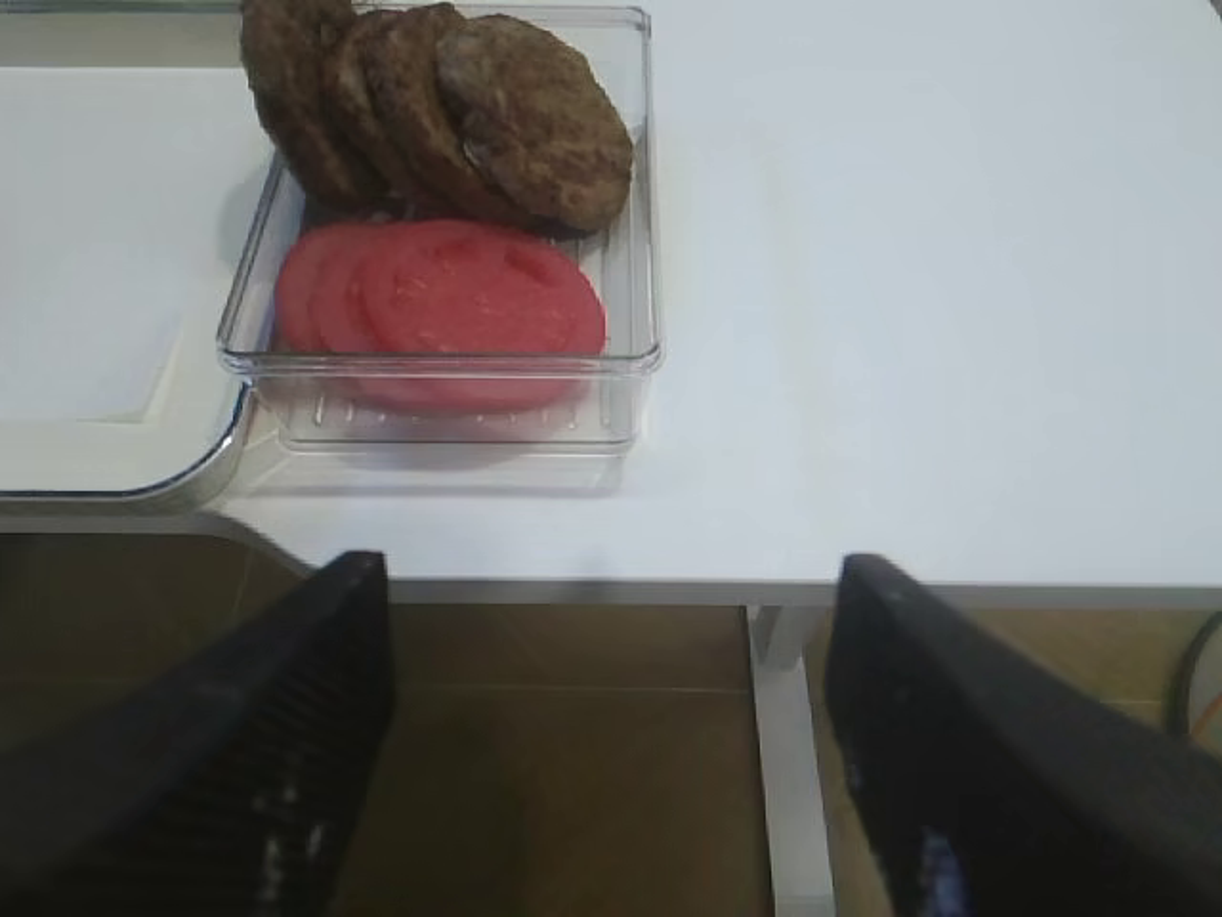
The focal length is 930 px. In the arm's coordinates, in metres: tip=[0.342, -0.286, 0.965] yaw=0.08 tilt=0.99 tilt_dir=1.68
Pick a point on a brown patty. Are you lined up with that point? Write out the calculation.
Brown patty: pixel (541, 128)
Going straight down, the gripper lands at: (631, 854)
Error right in the picture ≈ -0.031 m
Error up in the picture ≈ 0.243 m
Picture right, in the arm's axes = (cos(yaw), sin(yaw)) = (cos(0.08), sin(0.08)) = (0.997, 0.080)
Picture up, in the arm's axes = (-sin(yaw), cos(yaw)) = (-0.080, 0.997)
Move = error right × picture right + error up × picture up = -0.031 × (0.997, 0.080) + 0.243 × (-0.080, 0.997) = (-0.050, 0.240) m
Target = tip + move = (0.342, -0.286) + (-0.050, 0.240) = (0.292, -0.046) m
Distance to move = √((-0.050)² + 0.240²) = 0.245 m
Lined up (within 0.02 m)? 0.245 ≥ 0.02, so no
